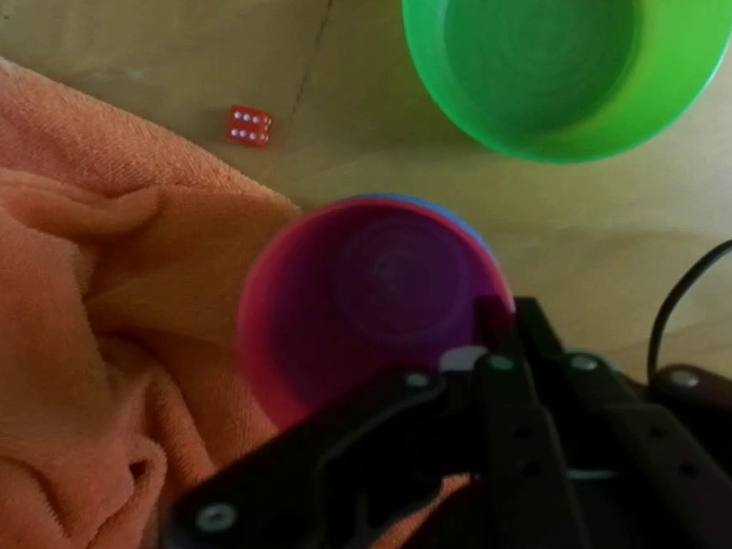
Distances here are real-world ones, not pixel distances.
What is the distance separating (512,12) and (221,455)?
9.12 inches

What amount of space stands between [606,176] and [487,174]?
0.05 metres

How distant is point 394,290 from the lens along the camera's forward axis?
8.52 inches

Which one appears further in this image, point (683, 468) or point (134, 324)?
point (134, 324)

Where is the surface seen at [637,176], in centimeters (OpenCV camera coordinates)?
(12.1, -4.4, 26.4)

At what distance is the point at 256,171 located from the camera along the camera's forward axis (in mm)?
277

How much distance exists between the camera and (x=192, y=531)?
0.08 metres

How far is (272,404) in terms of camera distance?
17.7cm

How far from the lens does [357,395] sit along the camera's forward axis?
114mm

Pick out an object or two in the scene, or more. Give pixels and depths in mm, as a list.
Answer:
- small red die (249, 125): 261 mm
- pink cup (308, 308): 205 mm

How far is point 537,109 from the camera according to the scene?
261 mm

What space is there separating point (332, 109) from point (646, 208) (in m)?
0.15

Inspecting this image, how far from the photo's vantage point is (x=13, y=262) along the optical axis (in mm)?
214

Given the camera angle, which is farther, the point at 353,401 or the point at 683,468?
the point at 353,401

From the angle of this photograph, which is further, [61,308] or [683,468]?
[61,308]

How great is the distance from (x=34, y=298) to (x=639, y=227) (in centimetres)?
24.6

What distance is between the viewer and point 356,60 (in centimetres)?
26.7

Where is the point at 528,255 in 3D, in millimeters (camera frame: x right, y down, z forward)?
(75, -9, 273)
